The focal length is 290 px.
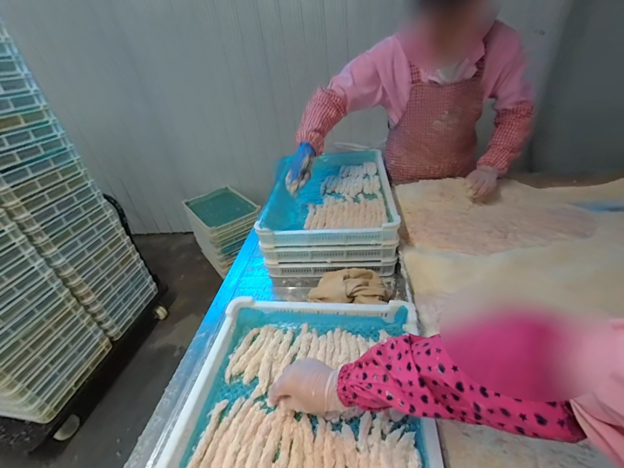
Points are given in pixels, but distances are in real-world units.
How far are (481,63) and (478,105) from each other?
0.461 feet

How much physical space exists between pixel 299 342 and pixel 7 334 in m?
1.285

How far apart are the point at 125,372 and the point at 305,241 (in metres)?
1.567

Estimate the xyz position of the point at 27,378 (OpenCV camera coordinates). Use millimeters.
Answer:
(-1161, 592, 1186)

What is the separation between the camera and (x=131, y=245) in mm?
1734

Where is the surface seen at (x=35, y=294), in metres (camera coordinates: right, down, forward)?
(-1.158, 0.254, 1.216)

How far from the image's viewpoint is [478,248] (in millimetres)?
768

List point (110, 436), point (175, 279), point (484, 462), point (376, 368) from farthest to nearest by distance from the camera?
point (175, 279)
point (110, 436)
point (484, 462)
point (376, 368)

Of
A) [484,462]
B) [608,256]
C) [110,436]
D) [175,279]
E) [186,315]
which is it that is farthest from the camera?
[175,279]

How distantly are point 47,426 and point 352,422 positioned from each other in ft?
5.248

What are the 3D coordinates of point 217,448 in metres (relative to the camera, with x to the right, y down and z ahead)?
(-0.146, 0.331, 0.448)

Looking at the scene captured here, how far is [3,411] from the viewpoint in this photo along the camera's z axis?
1.310 m

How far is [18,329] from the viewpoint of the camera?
116.6 cm

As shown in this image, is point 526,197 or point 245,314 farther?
point 526,197

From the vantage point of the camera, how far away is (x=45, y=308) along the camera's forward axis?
4.130 feet

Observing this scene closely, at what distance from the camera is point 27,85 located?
3.956ft

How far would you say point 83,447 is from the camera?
1.368 metres

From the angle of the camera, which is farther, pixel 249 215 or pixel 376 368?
pixel 249 215

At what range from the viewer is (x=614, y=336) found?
575mm

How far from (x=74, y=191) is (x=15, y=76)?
1.597 feet

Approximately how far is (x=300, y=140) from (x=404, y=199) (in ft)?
1.372

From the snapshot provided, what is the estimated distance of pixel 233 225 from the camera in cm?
201.6

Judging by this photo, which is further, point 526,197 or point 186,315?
point 186,315
